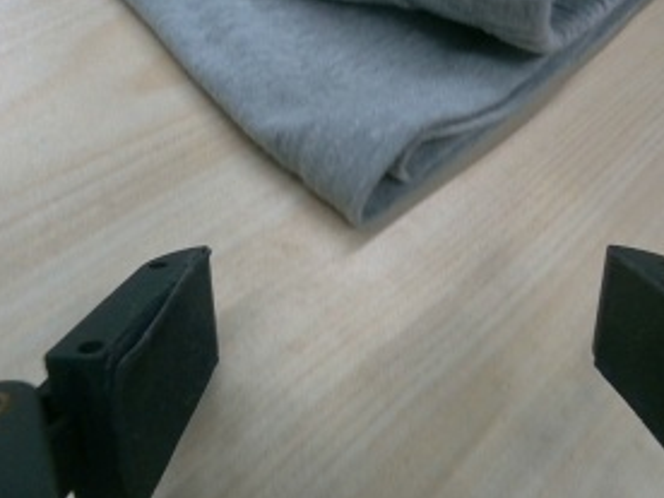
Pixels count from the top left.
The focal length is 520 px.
Input: Which one is less deep in the scene, the spot at [494, 285] or the spot at [191, 431]?
Output: spot at [191, 431]
Input: I need to know if the spot at [650, 395] is closer than 20 centimeters to the camera. Write 1 for yes and 0 for no.
Output: 1
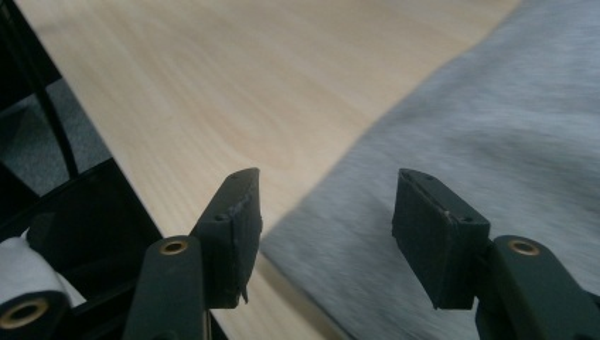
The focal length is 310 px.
Input: Which one is less deep in the scene, the spot at [379, 207] or the spot at [344, 138]?
Output: spot at [379, 207]
Input: I need to know if the spot at [538, 150] is closer than 8.2 centimeters to the camera. Write 1 for yes and 0 for no.
Output: 0
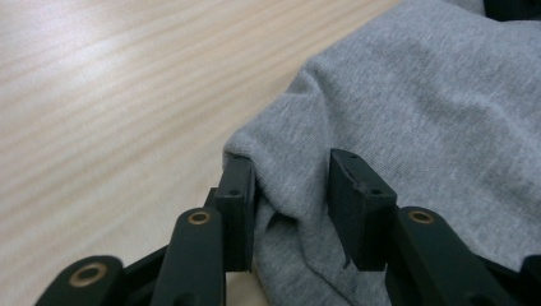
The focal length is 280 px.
Input: Which one is less deep in the scene, the spot at [500, 144] or the spot at [385, 24]?
Output: spot at [500, 144]
Input: I need to know if the spot at [193, 172] is closer than 25 centimeters to the camera. Write 1 for yes and 0 for no.
Output: 1
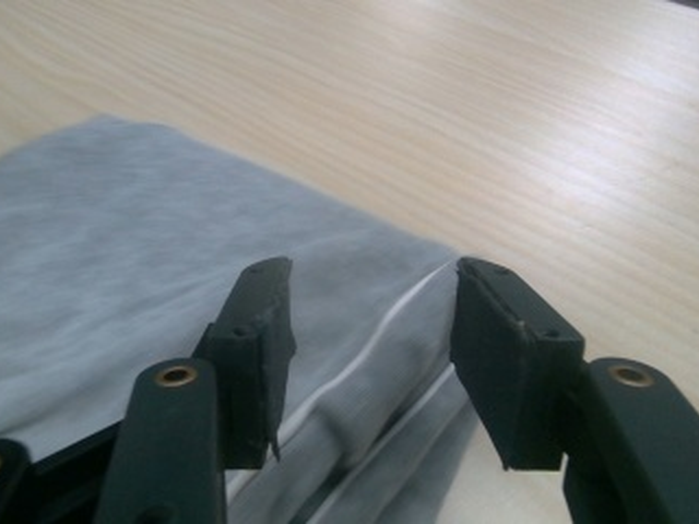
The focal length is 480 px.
Input: Which one is less deep in the scene, the spot at [92, 225] or the spot at [75, 370]?
Output: spot at [75, 370]
Input: I need to know if the spot at [422, 426] is closer than 30 centimeters to the camera. Write 1 for yes and 0 for no.
Output: 1
